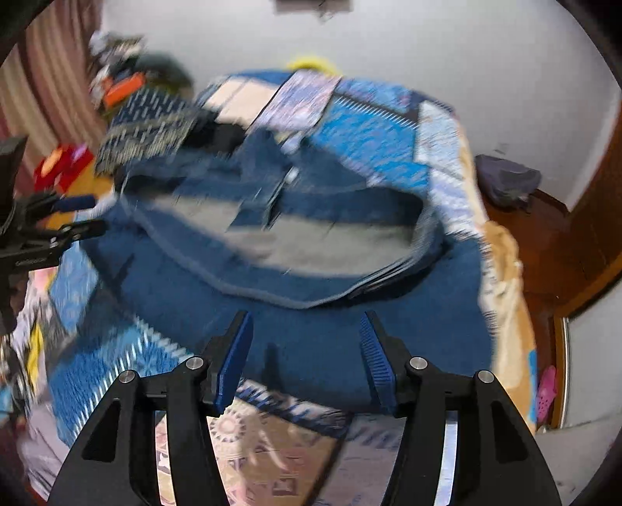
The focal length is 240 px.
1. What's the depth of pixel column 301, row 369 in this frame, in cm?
Approximately 16.4 centimetres
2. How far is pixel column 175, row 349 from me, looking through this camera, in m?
Approximately 0.182 metres
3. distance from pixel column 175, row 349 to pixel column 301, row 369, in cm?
Approximately 11.5 centimetres
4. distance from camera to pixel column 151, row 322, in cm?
Approximately 20.0 centimetres
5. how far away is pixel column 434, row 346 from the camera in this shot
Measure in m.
Approximately 0.158 metres
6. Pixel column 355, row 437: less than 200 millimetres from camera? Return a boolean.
True
